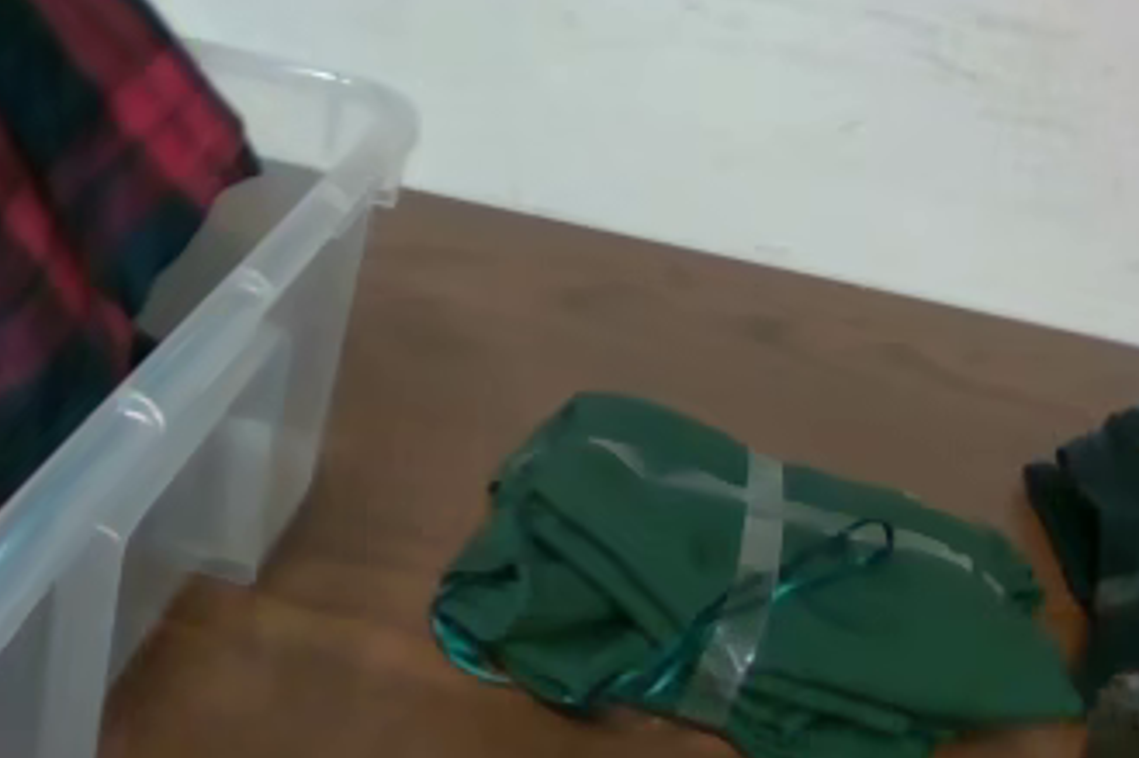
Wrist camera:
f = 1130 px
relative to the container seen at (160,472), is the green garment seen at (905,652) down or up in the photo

Down

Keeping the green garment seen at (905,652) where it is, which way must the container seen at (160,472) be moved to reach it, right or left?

Right

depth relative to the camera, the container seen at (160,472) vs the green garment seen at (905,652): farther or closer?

Closer

